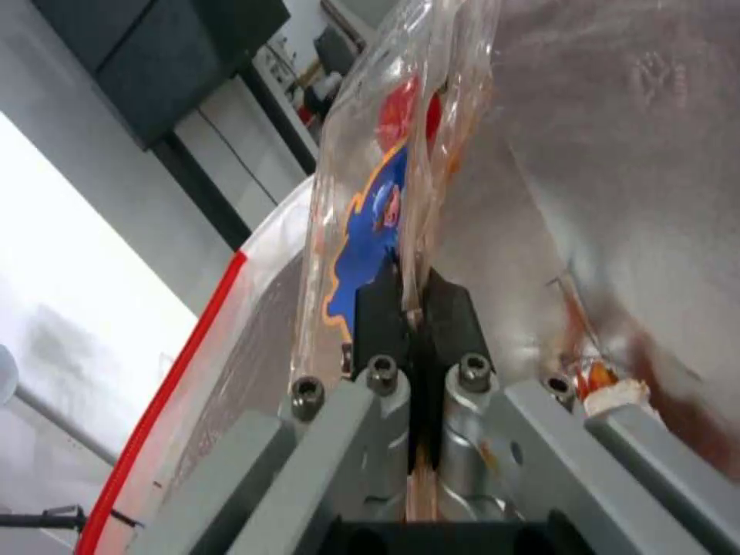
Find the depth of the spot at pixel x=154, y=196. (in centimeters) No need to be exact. 82 centimeters or so.
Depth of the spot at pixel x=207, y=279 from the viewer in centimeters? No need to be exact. 88 centimeters or so.
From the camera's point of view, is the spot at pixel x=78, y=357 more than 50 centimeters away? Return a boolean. True
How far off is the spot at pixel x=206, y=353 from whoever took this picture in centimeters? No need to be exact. Maybe 24 centimeters.
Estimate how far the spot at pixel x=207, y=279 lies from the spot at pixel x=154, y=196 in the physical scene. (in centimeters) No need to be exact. Approximately 18 centimeters.
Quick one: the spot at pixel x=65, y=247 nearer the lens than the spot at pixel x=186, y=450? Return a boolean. False
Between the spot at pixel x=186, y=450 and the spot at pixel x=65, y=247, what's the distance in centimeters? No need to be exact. About 72 centimeters.
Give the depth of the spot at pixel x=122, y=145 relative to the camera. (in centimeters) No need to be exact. I'd say 79 centimeters.
